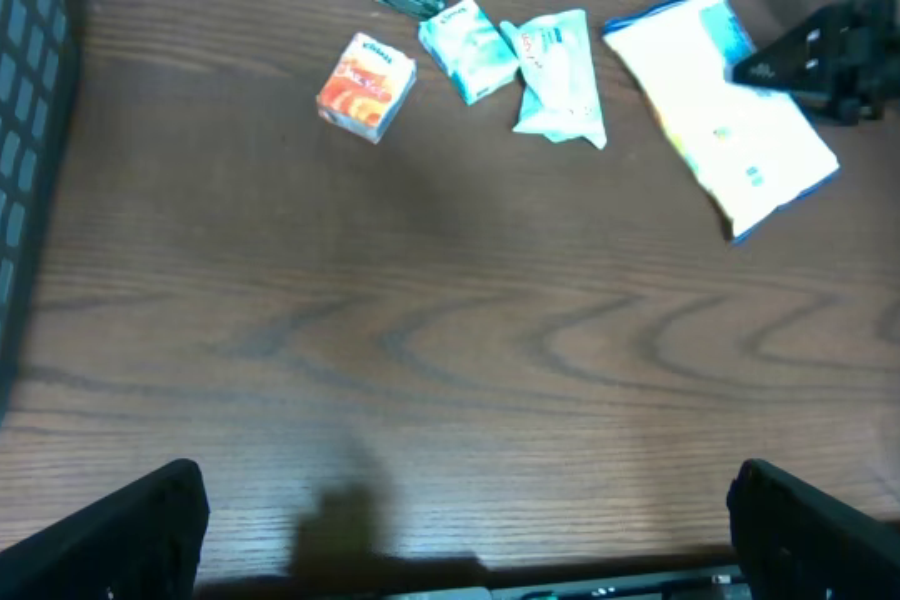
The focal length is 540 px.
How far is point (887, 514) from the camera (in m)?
0.45
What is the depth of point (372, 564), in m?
0.37
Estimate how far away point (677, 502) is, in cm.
42.2
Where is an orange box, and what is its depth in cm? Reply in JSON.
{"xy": [370, 80], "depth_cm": 41.8}
